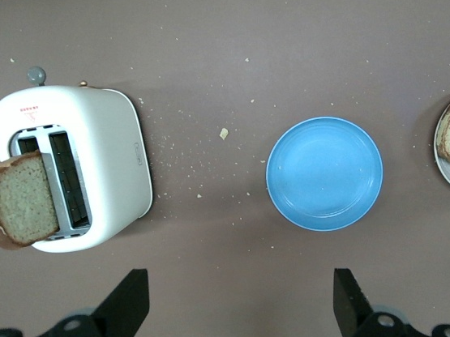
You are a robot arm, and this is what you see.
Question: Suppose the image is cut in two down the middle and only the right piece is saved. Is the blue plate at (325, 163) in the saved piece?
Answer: yes

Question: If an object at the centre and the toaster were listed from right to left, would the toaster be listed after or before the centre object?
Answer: after

